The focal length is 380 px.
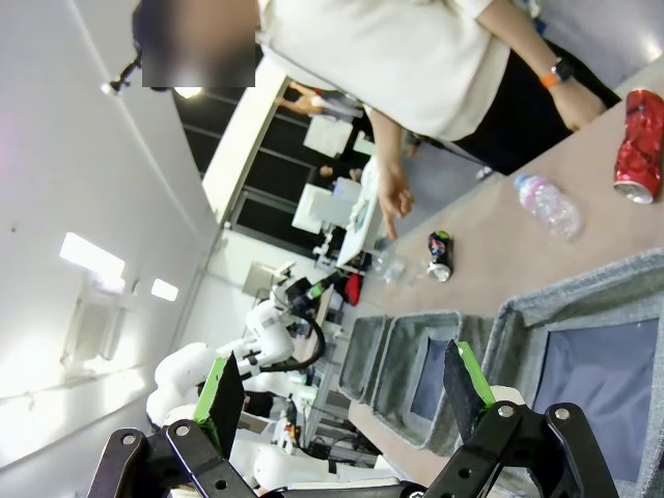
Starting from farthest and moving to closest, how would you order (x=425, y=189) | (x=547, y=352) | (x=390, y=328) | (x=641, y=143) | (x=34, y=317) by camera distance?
(x=425, y=189)
(x=34, y=317)
(x=390, y=328)
(x=547, y=352)
(x=641, y=143)

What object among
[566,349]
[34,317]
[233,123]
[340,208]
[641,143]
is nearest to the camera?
[641,143]

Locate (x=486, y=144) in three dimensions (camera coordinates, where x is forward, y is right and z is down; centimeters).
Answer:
(76.0, 34.1, -24.5)

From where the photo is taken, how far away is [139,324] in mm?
3809

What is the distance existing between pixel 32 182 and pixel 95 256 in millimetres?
1040

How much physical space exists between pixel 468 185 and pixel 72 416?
389.0cm

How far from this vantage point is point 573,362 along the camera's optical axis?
0.361 meters

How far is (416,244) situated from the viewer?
1091 mm

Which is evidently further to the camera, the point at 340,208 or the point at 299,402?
the point at 340,208

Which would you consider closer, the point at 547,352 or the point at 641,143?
the point at 641,143

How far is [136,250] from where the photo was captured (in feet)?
10.795

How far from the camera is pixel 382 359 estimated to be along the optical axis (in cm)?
82.8

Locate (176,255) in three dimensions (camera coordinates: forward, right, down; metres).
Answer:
(4.504, -1.899, -0.017)

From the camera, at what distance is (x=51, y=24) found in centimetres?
122.7

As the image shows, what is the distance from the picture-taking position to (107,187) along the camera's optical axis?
243.9 centimetres

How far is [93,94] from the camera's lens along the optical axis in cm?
186.1

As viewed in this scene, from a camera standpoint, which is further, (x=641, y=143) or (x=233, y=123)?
(x=233, y=123)

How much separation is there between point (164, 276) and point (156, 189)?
4.271 ft

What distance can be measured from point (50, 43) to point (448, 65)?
1.880 metres

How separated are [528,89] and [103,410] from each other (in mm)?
4116

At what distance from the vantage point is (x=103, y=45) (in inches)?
67.91

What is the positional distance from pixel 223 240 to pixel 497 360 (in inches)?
246.97

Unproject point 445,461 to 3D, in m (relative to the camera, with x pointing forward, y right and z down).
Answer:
(0.540, 0.189, 0.332)
